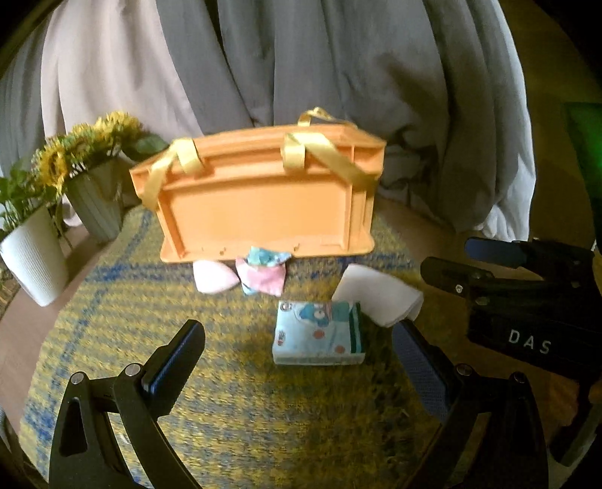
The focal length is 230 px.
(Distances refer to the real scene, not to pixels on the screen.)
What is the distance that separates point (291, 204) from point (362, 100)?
30.6 centimetres

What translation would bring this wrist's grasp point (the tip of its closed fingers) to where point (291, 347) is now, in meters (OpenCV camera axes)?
(-0.005, 0.032, 0.030)

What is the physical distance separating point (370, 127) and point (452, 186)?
205mm

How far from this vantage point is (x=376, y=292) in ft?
0.652

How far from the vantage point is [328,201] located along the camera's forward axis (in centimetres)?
24.5

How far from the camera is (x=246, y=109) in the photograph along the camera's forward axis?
1.253ft

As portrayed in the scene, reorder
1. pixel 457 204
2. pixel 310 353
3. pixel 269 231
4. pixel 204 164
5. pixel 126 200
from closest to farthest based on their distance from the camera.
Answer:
1. pixel 310 353
2. pixel 204 164
3. pixel 269 231
4. pixel 457 204
5. pixel 126 200

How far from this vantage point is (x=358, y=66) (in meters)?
0.313

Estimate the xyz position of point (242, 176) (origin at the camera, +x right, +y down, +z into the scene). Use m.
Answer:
(-0.056, -0.079, 0.216)

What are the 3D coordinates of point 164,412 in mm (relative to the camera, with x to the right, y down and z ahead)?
(-48, 57, 59)

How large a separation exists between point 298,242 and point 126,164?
0.487m

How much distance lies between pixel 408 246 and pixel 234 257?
23.7cm

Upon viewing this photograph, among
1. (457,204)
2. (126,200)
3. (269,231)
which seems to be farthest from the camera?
(126,200)

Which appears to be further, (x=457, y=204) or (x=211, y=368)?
(x=457, y=204)

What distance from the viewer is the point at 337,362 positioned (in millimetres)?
165

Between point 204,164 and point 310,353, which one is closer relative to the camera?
point 310,353

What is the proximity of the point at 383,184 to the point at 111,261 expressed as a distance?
0.530 metres

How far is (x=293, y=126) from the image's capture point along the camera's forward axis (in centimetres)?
34.0

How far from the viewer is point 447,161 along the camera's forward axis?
0.326 m

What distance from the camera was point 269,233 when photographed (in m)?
0.273

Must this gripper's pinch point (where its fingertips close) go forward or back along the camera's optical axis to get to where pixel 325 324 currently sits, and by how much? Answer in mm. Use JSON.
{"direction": "forward", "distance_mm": 43}

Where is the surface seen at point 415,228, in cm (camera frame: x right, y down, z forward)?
(19.3, -4.5, 34.6)

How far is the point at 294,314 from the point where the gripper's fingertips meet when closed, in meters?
0.055

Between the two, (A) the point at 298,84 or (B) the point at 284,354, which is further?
(A) the point at 298,84

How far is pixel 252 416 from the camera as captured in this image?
139mm

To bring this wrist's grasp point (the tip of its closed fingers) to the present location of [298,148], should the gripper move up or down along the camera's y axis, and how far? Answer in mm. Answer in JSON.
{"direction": "up", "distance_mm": 131}

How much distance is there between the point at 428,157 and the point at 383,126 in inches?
4.34
